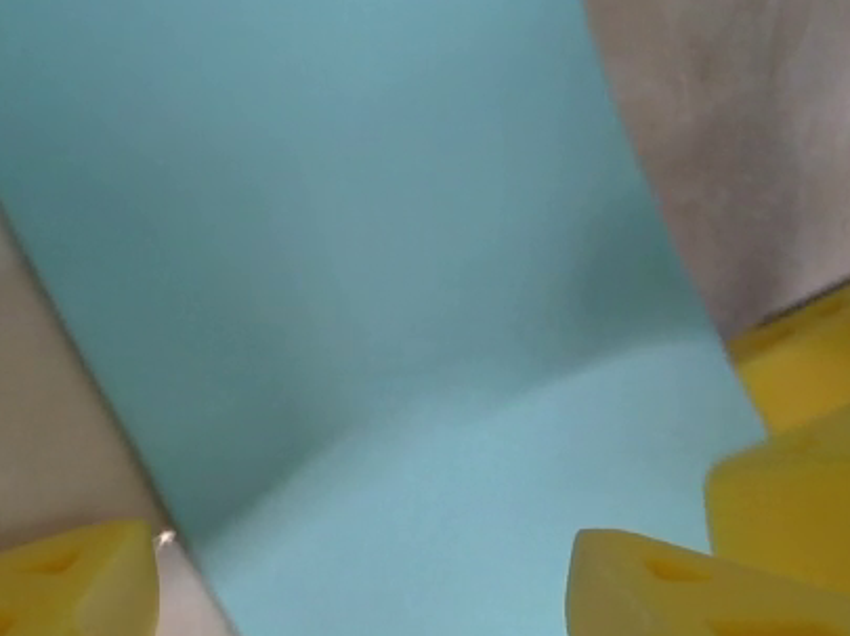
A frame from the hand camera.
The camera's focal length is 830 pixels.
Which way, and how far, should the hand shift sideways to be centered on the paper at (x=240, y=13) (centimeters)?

Left by 1.5 centimeters.

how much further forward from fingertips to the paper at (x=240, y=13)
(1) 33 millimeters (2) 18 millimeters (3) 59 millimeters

(1)

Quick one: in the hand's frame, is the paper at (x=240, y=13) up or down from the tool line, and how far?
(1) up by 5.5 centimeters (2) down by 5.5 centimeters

(1)

